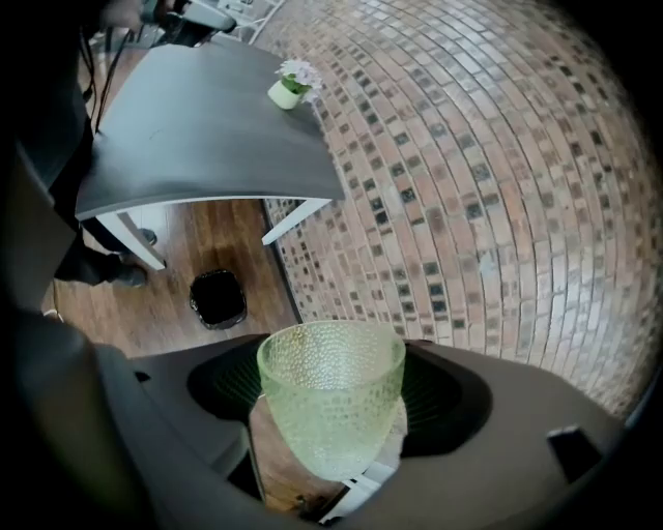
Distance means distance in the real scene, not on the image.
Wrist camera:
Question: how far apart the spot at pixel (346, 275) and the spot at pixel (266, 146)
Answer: 24.2 in

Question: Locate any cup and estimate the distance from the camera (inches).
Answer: (332, 363), 3.9 in

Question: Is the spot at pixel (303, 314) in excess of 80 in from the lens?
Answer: no

